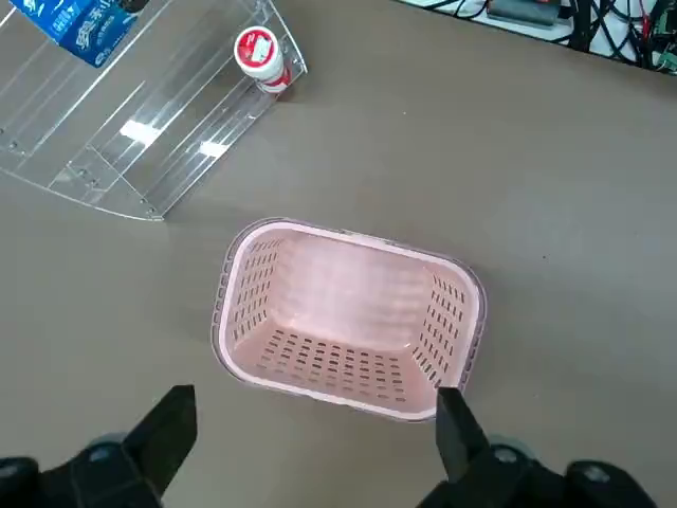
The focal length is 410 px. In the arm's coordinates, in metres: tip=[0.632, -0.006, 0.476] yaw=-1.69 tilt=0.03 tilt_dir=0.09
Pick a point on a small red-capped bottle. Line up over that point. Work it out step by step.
Small red-capped bottle: at (259, 58)
Going straight down, the gripper lands at: (342, 264)
Offset right in the picture ≈ -0.095 m
Offset up in the picture ≈ 0.258 m
Picture right, in the arm's axes = (cos(yaw), sin(yaw)) = (cos(-1.69), sin(-1.69)) = (-0.119, -0.993)
Picture up, in the arm's axes = (-sin(yaw), cos(yaw)) = (0.993, -0.119)
Move = offset right × picture right + offset up × picture up = -0.095 × (-0.119, -0.993) + 0.258 × (0.993, -0.119) = (0.267, 0.064) m
Goal = tip + move = (0.632, -0.006) + (0.267, 0.064) = (0.899, 0.058) m
Length of the move = √(0.267² + 0.064²) = 0.275 m
Lined up to begin with (within 0.02 m)? 0.275 ≥ 0.02, so no
